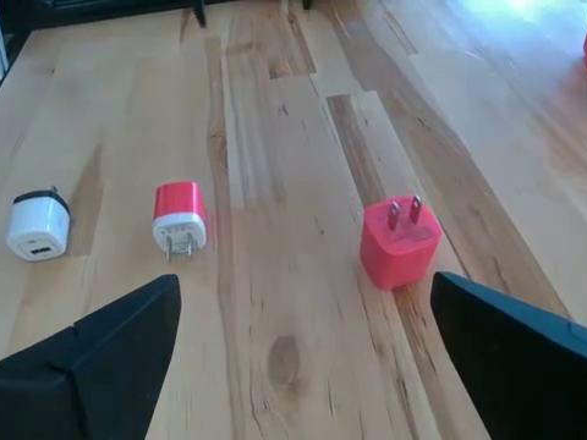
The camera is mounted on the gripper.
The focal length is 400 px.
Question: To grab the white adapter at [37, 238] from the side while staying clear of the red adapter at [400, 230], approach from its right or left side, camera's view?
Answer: left

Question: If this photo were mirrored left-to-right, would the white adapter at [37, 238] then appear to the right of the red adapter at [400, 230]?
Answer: yes

